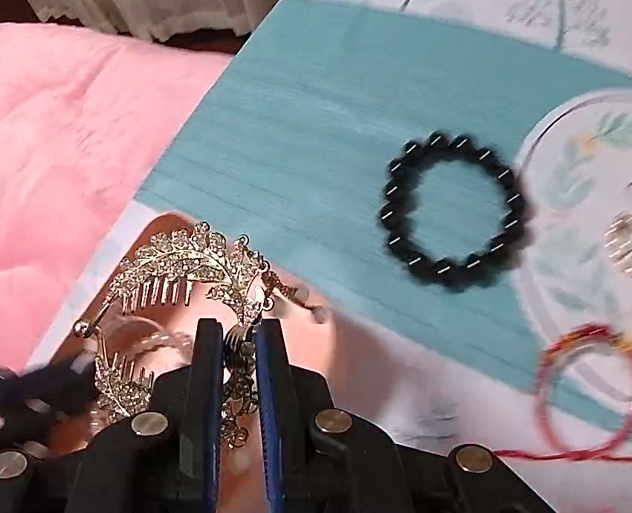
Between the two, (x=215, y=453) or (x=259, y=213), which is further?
(x=259, y=213)

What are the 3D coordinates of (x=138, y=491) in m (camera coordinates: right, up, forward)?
(-0.028, -0.040, 0.065)

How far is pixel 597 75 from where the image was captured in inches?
10.53

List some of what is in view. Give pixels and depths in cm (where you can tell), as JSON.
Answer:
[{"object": "red string bracelet", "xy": [587, 395]}, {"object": "round plate", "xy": [552, 208], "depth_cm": 24.1}, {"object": "gold leaf hair comb", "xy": [194, 266], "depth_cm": 14.1}, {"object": "black bead bracelet", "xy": [453, 206]}]

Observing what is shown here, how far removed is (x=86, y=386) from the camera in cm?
17.5

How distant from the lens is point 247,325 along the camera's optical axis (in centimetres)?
13.1

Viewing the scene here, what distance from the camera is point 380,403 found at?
0.729 ft

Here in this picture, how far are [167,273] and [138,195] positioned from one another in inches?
7.95

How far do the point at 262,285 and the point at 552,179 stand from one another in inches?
7.92

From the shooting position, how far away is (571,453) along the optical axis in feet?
0.61

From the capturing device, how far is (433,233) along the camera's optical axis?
25.4 centimetres

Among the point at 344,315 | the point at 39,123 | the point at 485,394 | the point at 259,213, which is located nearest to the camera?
the point at 485,394

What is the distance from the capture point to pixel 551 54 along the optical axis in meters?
0.28

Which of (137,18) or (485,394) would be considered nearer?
(485,394)

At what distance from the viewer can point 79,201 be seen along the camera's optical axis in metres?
0.50

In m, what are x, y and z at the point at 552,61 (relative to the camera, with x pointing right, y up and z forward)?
(0.179, 0.135, 0.281)

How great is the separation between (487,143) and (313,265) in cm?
13.4

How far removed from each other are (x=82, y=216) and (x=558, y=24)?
21.07 inches
